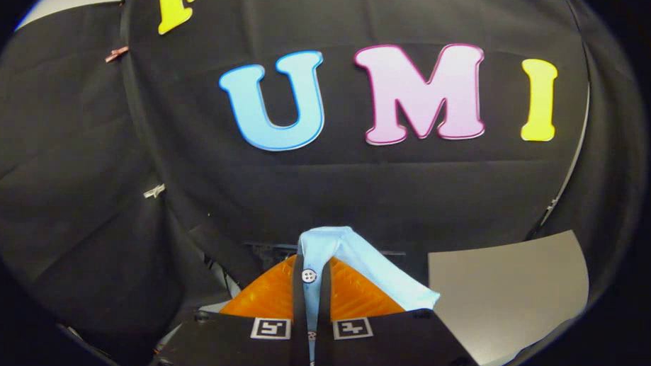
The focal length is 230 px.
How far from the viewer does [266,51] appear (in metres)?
0.558

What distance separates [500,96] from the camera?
0.484 m

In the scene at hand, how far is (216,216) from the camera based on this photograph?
1006 mm

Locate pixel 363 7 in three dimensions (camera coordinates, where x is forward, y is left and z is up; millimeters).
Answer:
(436, -108, 527)

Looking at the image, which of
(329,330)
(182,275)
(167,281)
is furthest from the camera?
(182,275)

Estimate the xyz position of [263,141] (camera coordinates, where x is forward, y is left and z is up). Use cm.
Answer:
(73.4, 20.3, 15.6)

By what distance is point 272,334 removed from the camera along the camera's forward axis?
6.3 cm

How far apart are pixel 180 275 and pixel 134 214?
0.558 m

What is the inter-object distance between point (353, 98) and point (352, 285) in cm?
59.5

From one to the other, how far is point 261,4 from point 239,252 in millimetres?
1276

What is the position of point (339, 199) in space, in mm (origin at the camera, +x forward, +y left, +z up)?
(799, -49, -65)

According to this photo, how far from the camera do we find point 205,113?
71.1 cm

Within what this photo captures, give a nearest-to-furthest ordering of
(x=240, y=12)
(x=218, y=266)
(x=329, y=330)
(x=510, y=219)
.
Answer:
1. (x=329, y=330)
2. (x=240, y=12)
3. (x=510, y=219)
4. (x=218, y=266)

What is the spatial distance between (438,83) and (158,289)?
1591 millimetres

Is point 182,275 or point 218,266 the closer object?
point 182,275

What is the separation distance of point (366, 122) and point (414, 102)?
156 mm

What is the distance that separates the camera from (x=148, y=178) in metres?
0.805

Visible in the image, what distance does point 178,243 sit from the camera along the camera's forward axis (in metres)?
1.013

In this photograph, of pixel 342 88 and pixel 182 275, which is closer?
pixel 342 88

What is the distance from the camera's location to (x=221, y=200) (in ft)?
3.056

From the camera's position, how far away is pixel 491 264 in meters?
0.327

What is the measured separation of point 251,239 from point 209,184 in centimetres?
36.8

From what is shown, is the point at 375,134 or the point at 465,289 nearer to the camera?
the point at 465,289
